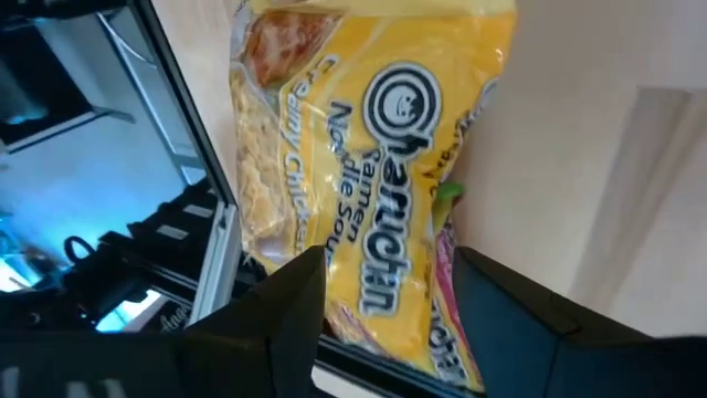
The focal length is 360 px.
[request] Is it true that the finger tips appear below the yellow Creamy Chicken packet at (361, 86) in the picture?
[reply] yes
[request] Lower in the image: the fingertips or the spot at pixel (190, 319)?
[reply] the spot at pixel (190, 319)
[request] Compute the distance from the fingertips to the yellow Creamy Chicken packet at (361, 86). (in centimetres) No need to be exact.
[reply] 5
